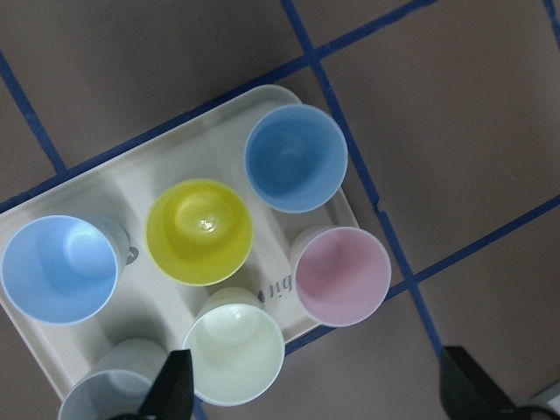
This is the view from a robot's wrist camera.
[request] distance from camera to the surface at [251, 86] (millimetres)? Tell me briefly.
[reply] Somewhere near 365 millimetres.
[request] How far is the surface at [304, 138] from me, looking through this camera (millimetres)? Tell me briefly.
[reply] About 342 millimetres.
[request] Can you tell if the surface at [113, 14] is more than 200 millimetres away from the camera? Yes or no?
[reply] Yes.
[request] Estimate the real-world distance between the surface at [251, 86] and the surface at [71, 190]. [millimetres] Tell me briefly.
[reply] Just about 181 millimetres.
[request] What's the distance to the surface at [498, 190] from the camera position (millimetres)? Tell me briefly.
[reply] Estimated at 417 millimetres.
